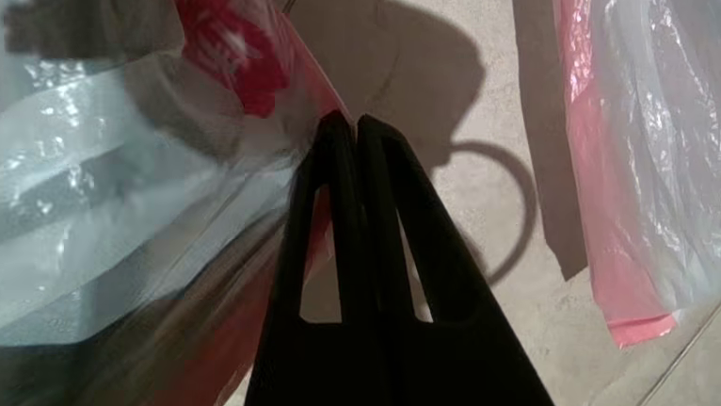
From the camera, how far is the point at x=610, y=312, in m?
~0.291m.

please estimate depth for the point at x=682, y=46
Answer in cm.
~24.4cm.

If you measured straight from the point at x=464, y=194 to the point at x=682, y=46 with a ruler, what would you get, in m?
~0.137m.

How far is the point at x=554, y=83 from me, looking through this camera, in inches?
~13.2in.

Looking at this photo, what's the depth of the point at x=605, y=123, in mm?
~255mm.

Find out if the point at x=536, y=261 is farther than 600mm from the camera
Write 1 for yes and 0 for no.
0

